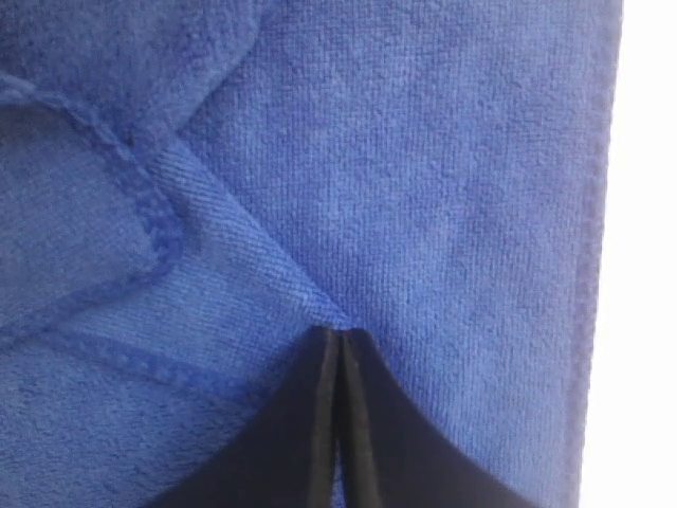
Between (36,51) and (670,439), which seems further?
(670,439)

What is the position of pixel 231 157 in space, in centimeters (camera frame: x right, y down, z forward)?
(-2.2, -1.5, 10.8)

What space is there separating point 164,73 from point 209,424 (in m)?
0.08

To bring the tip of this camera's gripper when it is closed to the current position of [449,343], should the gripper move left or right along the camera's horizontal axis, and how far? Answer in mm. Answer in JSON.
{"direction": "right", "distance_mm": 26}

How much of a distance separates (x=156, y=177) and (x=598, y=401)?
11.3cm

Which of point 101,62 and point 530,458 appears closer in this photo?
point 101,62

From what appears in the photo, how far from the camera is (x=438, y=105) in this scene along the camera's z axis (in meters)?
0.11

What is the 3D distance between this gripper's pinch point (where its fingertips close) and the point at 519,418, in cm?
4.5

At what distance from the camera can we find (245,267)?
0.11 meters

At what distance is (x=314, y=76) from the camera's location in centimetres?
10.7

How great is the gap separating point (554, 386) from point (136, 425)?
0.10 metres

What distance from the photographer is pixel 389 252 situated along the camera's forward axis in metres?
0.11

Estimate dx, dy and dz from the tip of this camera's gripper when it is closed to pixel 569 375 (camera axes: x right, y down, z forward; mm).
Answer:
(54, 1, 2)

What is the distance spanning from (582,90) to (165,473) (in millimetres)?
125

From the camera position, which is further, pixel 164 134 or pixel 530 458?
pixel 530 458

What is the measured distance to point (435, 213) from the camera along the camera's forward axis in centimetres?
11.4

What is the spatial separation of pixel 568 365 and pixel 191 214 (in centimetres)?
9.1

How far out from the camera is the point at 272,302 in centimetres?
11.2

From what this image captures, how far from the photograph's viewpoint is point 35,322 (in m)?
0.11

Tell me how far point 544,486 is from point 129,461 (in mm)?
97

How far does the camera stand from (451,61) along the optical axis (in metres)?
0.11

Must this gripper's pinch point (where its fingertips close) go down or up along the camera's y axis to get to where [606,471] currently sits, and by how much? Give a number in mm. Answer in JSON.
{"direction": "down", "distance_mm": 26}

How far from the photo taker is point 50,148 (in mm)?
104

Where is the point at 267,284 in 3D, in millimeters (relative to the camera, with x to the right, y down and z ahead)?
(-15, 11, 111)

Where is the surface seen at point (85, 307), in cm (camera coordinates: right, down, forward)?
(-5.3, 1.6, 11.0)
